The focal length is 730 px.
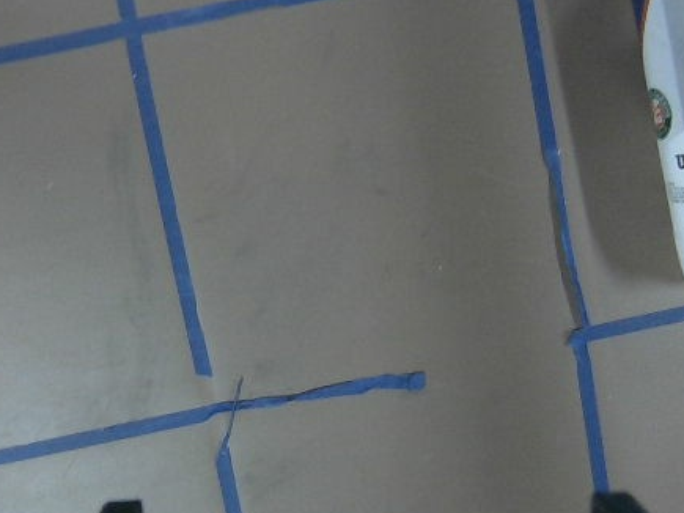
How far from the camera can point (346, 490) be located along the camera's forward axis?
0.469 m

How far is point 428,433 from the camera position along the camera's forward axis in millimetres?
470

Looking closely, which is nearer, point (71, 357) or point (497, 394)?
point (71, 357)

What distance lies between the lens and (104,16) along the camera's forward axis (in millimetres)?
420

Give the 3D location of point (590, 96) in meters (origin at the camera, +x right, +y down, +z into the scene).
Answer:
(0.152, -0.098, 0.455)

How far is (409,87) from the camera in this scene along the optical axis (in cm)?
44.2

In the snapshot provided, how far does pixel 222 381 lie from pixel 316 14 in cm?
23.0

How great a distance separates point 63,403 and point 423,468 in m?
0.230

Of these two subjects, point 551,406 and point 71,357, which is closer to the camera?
point 71,357

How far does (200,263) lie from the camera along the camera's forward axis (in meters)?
0.443

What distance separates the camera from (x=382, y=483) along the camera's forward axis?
1.545ft

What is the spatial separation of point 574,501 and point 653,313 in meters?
0.132

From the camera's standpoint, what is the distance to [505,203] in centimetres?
45.7

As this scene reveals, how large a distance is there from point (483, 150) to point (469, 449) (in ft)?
0.623

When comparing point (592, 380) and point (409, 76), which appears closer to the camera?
point (409, 76)

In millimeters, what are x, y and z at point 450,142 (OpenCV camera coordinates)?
(66, -70, 449)

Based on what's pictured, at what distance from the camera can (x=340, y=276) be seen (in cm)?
45.2

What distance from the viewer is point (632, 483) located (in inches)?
19.21

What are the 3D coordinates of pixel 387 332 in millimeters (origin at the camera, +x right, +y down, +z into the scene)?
(28, 48, 459)

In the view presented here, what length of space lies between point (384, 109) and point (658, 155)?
174 millimetres

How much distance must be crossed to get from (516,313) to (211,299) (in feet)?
0.627
